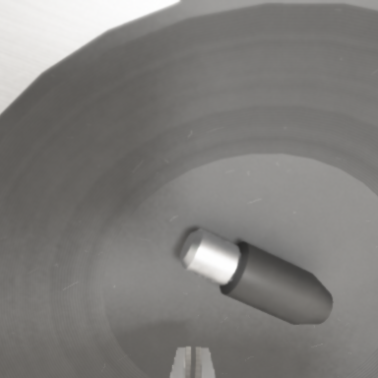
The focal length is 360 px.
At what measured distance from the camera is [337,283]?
0.11 metres

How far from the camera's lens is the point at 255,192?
95 mm

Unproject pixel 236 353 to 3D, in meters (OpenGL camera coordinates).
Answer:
(0.015, -0.053, -0.116)

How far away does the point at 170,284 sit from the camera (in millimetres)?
106

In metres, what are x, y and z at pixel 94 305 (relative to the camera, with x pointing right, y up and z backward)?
(-0.028, -0.035, -0.107)

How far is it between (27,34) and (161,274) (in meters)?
0.07

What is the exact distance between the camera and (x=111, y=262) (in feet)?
0.34

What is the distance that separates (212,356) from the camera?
11.6 cm

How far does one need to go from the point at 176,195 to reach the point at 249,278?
0.03m

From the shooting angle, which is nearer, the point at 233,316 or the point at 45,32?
the point at 45,32

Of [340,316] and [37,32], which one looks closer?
[37,32]

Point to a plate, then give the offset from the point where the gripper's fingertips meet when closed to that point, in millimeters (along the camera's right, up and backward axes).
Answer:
(227,158), offset (9, 52, 2)

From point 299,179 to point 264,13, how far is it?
0.148 feet

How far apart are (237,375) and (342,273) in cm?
4.9

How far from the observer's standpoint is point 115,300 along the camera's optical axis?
0.354 ft

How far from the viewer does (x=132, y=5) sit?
0.08 metres

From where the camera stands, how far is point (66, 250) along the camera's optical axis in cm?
9.5

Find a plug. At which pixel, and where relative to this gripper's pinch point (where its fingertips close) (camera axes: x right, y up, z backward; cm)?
(258, 279), offset (1.6, 2.2, 0.5)
